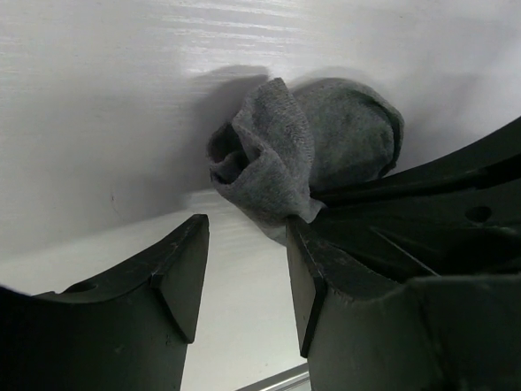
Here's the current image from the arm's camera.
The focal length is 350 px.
remaining end effector advance to the grey sock at 331,136 (m)	0.042
the grey sock at 331,136 horizontal side vs hand	right
